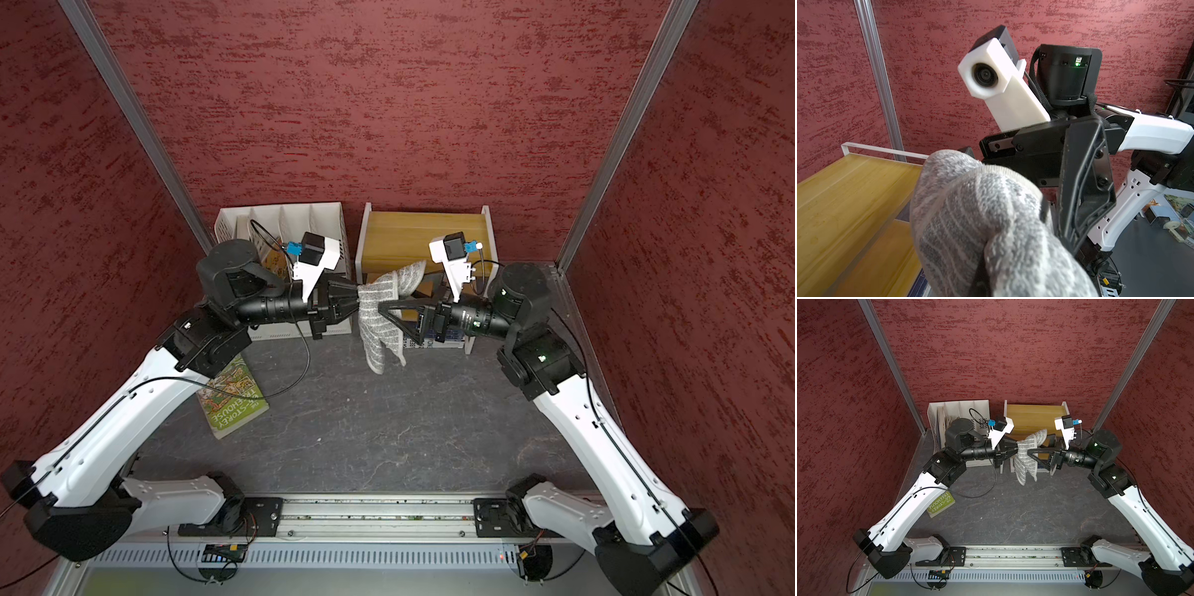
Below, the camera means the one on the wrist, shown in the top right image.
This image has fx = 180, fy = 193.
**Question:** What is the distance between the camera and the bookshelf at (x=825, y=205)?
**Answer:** 28.5 cm

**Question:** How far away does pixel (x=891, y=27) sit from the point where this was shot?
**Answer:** 63.1 cm

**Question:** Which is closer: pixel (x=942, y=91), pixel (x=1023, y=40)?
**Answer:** Pixel (x=1023, y=40)

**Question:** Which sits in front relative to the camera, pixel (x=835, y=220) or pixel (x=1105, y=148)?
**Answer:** Pixel (x=1105, y=148)

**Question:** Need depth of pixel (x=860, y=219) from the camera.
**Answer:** 26.6 cm

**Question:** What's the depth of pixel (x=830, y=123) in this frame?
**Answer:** 55.1 cm

